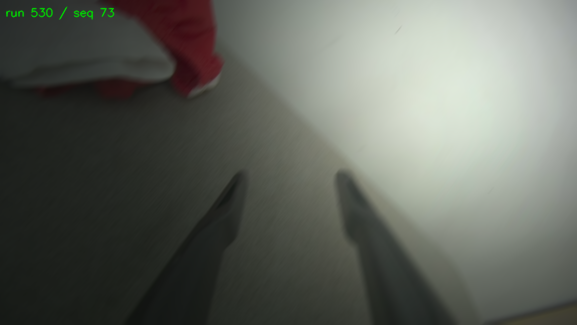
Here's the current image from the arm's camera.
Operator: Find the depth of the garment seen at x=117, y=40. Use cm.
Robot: 14.2 cm.
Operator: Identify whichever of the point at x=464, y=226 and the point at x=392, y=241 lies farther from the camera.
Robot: The point at x=464, y=226.
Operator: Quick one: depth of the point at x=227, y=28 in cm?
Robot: 52.8 cm.
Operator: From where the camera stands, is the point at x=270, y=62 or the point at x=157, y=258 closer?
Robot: The point at x=157, y=258.
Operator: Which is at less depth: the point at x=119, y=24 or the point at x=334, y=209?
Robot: The point at x=119, y=24.
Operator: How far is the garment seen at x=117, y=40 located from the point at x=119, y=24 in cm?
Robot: 1.4 cm.
